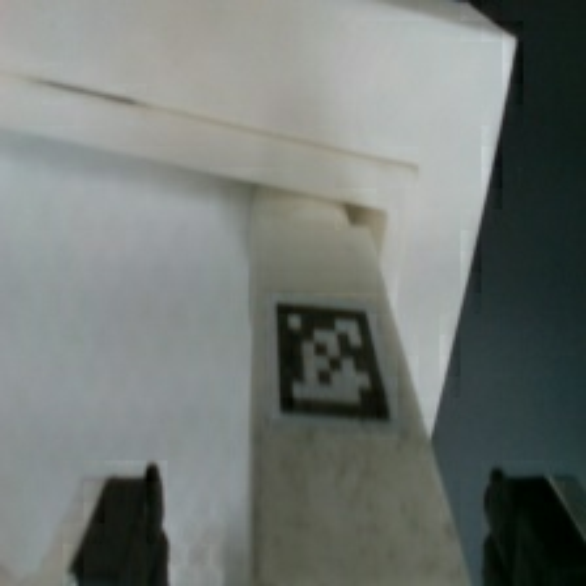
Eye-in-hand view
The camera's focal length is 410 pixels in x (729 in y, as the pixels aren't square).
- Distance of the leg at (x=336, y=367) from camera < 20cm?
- Yep
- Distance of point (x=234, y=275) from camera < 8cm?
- Nope
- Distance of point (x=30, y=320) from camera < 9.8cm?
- Nope
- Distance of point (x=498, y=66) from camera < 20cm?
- Yep
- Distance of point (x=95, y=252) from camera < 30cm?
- Yep
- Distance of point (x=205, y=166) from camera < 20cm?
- Yep
